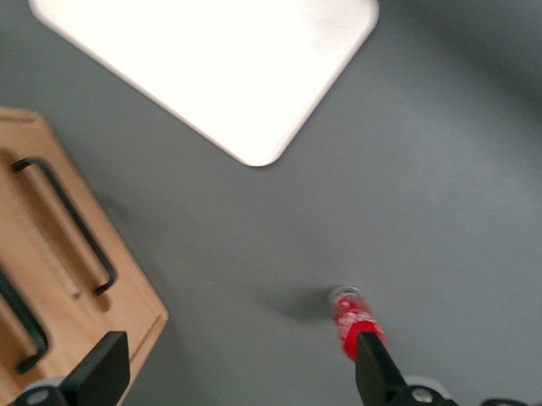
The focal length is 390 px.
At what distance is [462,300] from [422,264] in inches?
3.38

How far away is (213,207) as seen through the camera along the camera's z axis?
0.550 meters

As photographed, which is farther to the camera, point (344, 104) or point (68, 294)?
point (344, 104)

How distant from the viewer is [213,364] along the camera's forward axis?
596 millimetres

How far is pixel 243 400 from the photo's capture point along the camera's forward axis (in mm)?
608

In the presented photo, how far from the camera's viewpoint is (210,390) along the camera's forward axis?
60.4 centimetres

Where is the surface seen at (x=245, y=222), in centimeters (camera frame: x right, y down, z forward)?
(-3.6, 2.8, 55.5)

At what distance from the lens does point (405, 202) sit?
553 mm

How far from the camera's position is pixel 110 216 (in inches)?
21.65

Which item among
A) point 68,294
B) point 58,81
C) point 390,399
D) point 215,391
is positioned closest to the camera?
point 390,399

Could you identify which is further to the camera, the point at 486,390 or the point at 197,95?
the point at 486,390

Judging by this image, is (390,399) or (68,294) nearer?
(390,399)

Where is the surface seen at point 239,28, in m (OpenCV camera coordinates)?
(-0.041, -0.228, 0.506)

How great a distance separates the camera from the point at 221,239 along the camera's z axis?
55.9 centimetres

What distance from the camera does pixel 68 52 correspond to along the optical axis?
507 millimetres

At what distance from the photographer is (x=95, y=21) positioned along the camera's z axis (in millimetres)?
500

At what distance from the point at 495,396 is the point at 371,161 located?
43.0cm

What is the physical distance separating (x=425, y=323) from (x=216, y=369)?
1.077 ft

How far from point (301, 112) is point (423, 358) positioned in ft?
1.375

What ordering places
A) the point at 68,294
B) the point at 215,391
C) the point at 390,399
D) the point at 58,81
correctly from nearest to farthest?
1. the point at 390,399
2. the point at 68,294
3. the point at 58,81
4. the point at 215,391

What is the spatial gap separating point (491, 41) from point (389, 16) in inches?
5.48

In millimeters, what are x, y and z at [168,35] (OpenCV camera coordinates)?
(-135, -220, 505)

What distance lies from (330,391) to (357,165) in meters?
0.357
